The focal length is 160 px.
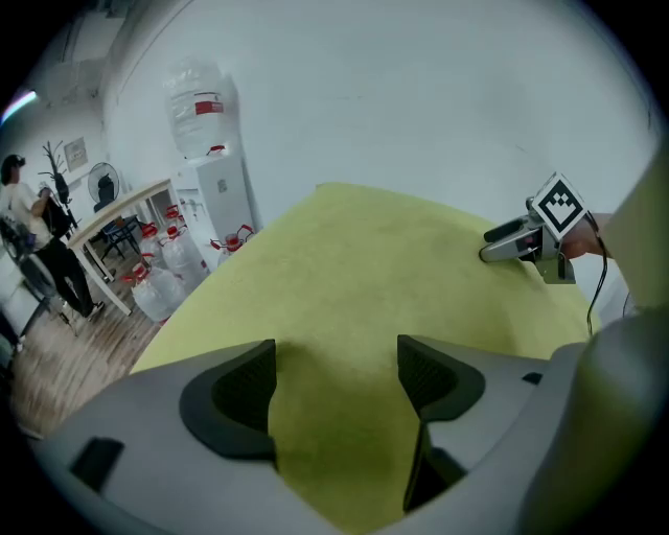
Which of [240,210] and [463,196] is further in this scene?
[240,210]

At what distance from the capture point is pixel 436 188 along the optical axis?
545 mm

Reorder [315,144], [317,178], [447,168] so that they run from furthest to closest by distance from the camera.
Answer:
[317,178] > [315,144] > [447,168]

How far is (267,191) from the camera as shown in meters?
0.763

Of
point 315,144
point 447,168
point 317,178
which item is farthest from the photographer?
point 317,178

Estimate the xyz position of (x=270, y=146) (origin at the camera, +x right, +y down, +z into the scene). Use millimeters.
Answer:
(-310, -560, 606)

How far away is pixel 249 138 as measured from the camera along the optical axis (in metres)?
0.591

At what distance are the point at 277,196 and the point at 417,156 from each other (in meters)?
0.682

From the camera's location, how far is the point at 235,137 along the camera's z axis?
0.588 m

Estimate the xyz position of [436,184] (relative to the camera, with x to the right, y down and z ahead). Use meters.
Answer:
(0.406, -0.331, 0.536)

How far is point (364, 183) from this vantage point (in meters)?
0.623

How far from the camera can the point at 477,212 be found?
21.11 inches

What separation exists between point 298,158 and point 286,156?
0.197 ft

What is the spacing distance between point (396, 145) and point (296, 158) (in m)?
0.431

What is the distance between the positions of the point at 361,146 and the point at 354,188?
0.271m

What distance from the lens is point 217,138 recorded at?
522mm

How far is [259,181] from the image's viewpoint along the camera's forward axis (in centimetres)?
73.2

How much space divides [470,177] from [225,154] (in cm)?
111.8

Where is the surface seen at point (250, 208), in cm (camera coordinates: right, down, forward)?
(-51.4, -34.3, 84.7)

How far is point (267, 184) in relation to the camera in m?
0.735

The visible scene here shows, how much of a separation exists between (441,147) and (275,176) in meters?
0.743

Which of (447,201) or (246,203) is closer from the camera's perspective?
(447,201)
